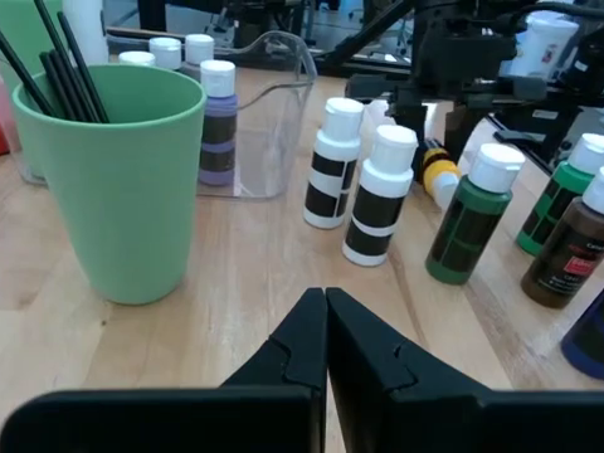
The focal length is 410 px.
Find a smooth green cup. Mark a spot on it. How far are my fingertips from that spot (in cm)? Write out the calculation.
Where the fingertips would meet: at (321, 302), depth: about 11.0 cm
Smooth green cup: at (120, 165), depth: about 18.1 cm
Forward = object depth - fingertip depth = 18.1 - 11.0 = 7.1 cm
Right of the fingertips: about -8.3 cm
Down from the fingertips: about -4.8 cm
Total distance = sqrt(forward^2 + right^2 + down^2) = sqrt(7.1^2 + (-8.3)^2 + (-4.8)^2) = 11.9 cm
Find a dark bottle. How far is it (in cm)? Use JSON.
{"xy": [592, 227], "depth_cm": 25.1}
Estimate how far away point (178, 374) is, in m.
0.22
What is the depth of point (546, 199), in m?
0.32
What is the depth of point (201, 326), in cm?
24.4
